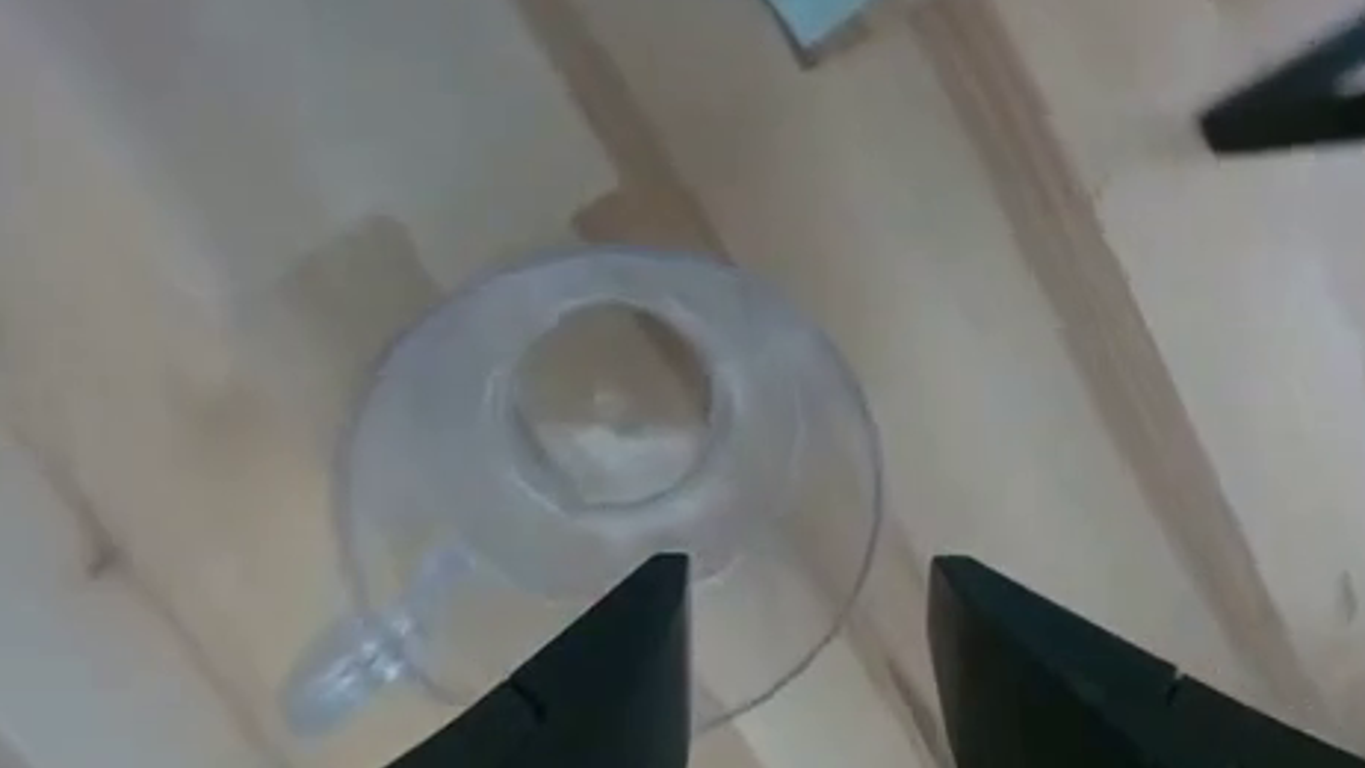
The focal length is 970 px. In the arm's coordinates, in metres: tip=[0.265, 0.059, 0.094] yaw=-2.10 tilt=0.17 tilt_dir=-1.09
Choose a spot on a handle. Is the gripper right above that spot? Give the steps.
Handle: at (353, 672)
Going straight down, the gripper lands at: (749, 409)
Error right in the picture ≈ -0.089 m
Error up in the picture ≈ -0.058 m
Picture right, in the arm's axes = (cos(yaw), sin(yaw)) = (cos(-2.10), sin(-2.10)) = (-0.505, -0.863)
Picture up, in the arm's axes = (-sin(yaw), cos(yaw)) = (0.863, -0.505)
Move = error right × picture right + error up × picture up = -0.089 × (-0.505, -0.863) + (-0.058) × (0.863, -0.505) = (-0.005, 0.106) m
Goal = tip + move = (0.265, 0.059) + (-0.005, 0.106) = (0.260, 0.165) m
Length of the move = √((-0.005)² + 0.106²) = 0.106 m
Lined up (within 0.02 m)? 0.106 ≥ 0.02, so no
